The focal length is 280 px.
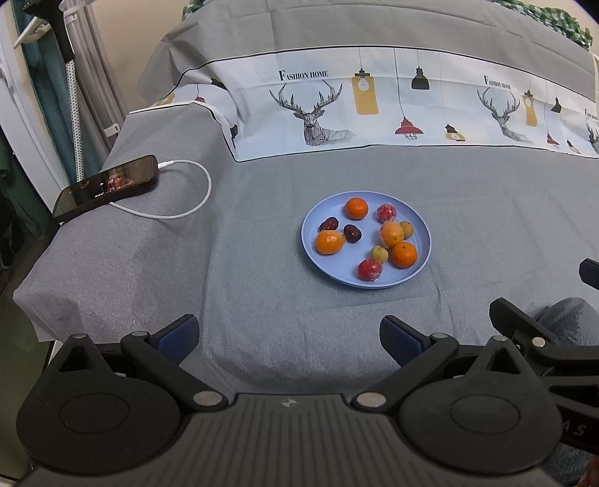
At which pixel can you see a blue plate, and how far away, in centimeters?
(318, 259), 40.5 centimeters

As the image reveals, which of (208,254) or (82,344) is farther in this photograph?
(208,254)

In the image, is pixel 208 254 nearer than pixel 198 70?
Yes

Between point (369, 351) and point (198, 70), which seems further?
point (198, 70)

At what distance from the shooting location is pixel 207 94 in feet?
1.82

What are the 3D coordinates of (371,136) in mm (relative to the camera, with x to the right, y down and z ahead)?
(198, -281, 635)

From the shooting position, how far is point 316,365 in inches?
12.42

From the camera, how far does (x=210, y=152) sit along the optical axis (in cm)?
46.6

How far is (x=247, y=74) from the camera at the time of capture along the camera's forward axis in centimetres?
59.6

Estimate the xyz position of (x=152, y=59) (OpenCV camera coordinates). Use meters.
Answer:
(-0.398, -0.542, 0.583)

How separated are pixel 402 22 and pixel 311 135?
428mm

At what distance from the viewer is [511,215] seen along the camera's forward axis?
0.42m

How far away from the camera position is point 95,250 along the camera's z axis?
0.821ft

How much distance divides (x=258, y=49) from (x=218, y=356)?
69.0 centimetres

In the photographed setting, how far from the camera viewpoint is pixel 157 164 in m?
0.33

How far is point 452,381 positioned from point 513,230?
0.51 meters

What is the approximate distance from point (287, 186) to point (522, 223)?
48.6 cm

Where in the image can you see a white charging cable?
[209, 190]

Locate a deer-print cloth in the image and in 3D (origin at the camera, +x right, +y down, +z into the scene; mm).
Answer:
(374, 109), at (219, -371, 647)

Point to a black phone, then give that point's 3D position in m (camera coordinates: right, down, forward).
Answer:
(107, 185), at (-0.245, -0.084, 0.303)

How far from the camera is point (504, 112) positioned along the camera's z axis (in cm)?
60.9
